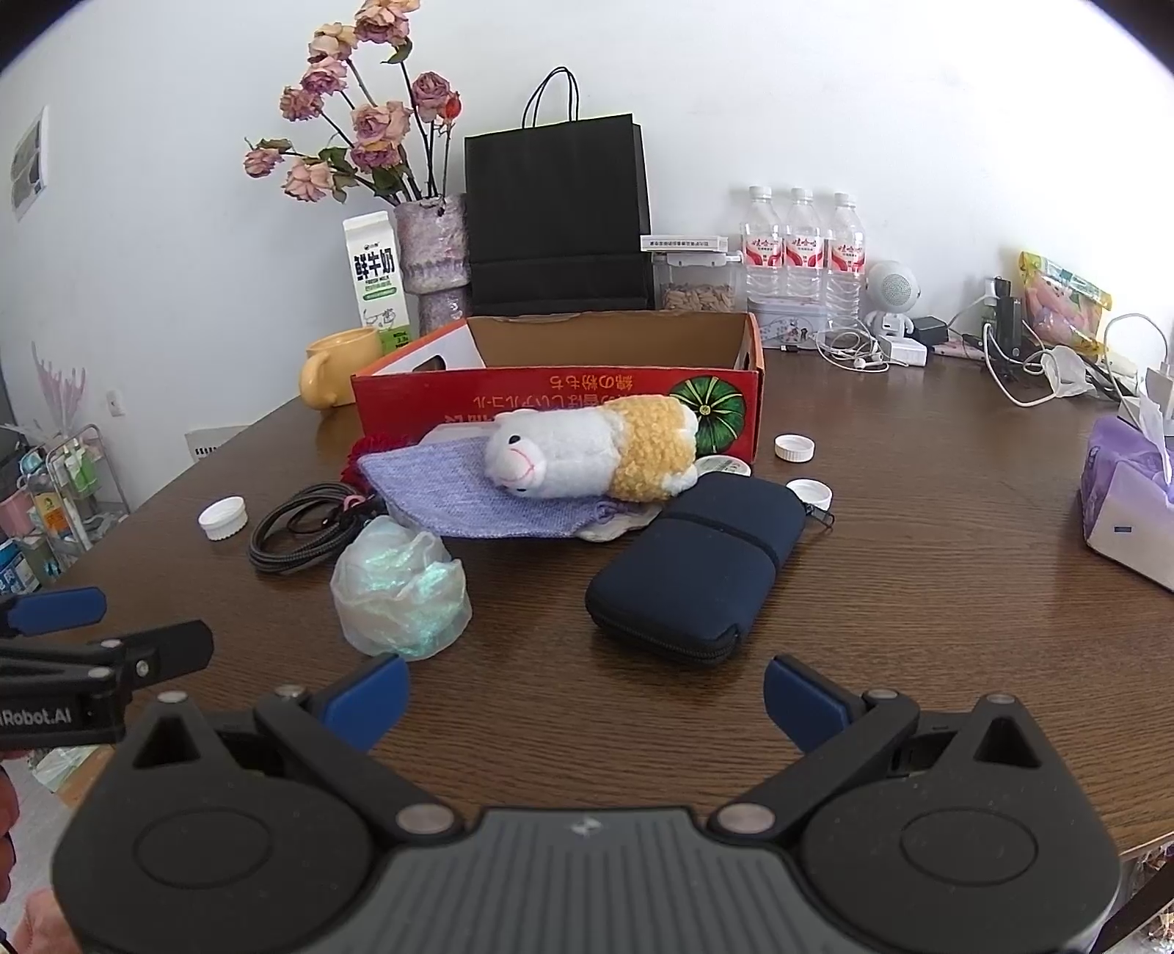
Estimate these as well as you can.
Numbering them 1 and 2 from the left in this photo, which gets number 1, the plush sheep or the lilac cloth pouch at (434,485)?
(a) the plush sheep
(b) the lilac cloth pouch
(b)
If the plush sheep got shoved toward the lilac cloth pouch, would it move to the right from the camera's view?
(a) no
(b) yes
(a)
